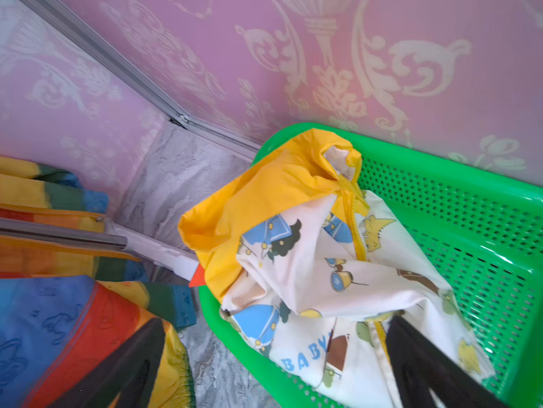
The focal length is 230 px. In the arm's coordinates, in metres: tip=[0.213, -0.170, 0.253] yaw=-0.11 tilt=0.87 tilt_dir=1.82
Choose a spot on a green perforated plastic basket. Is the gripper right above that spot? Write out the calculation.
Green perforated plastic basket: pixel (510, 247)
Spot straight below the gripper: (326, 308)
Error right in the image ≈ 0.177 m
Error up in the image ≈ 0.054 m
Image right, in the arm's axes = (cos(yaw), sin(yaw)) = (cos(-0.11), sin(-0.11)) = (0.994, -0.110)
Image up, in the arm's axes = (-sin(yaw), cos(yaw)) = (0.110, 0.994)
Move = error right × image right + error up × image up = 0.177 × (0.994, -0.110) + 0.054 × (0.110, 0.994) = (0.182, 0.034) m
Goal = tip + move = (0.213, -0.170) + (0.182, 0.034) = (0.395, -0.136) m
Length of the move = √(0.182² + 0.034²) = 0.185 m
Lined up (within 0.02 m)? 0.185 ≥ 0.02, so no
